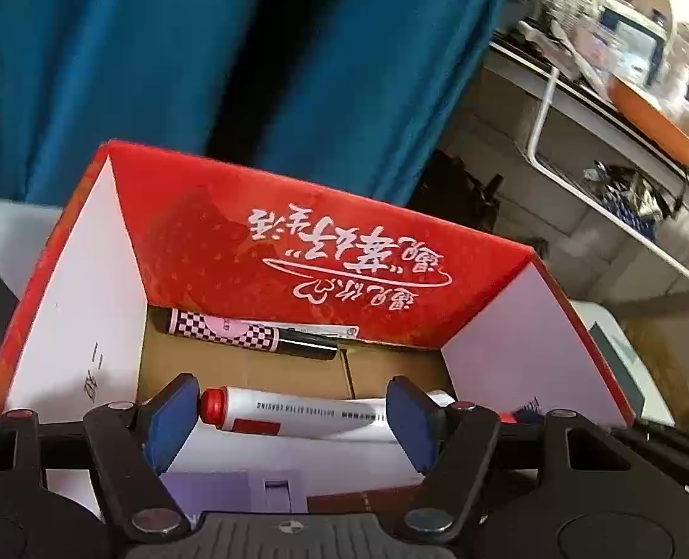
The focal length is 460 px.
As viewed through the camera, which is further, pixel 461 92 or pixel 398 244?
pixel 461 92

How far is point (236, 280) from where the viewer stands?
0.29 metres

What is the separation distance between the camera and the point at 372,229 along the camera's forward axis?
0.28 metres

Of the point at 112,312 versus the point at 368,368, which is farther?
the point at 368,368

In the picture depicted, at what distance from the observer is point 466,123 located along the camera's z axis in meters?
0.98

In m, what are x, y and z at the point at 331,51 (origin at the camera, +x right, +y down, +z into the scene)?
(-0.006, -0.174, 0.324)

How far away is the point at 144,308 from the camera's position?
274mm

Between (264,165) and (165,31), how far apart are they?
156mm

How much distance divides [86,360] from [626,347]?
64.4 centimetres

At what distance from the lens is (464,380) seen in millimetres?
343

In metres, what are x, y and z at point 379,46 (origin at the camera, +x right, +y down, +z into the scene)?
(0.030, -0.178, 0.323)

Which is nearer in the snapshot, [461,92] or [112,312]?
[112,312]

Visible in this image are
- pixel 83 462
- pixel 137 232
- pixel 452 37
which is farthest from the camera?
pixel 452 37

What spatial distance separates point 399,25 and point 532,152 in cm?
23.1

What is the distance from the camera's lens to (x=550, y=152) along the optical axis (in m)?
0.58

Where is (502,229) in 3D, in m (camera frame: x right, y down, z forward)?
(0.392, -0.122, 1.097)

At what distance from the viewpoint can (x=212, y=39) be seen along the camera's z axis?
0.28m

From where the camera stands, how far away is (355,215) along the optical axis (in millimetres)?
276

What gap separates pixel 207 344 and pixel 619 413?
10.36 inches

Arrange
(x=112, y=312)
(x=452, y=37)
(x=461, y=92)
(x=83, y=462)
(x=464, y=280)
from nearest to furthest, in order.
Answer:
1. (x=83, y=462)
2. (x=112, y=312)
3. (x=464, y=280)
4. (x=452, y=37)
5. (x=461, y=92)

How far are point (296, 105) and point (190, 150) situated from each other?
0.09 meters

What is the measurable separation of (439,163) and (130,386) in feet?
2.50

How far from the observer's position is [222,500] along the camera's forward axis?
0.558 ft
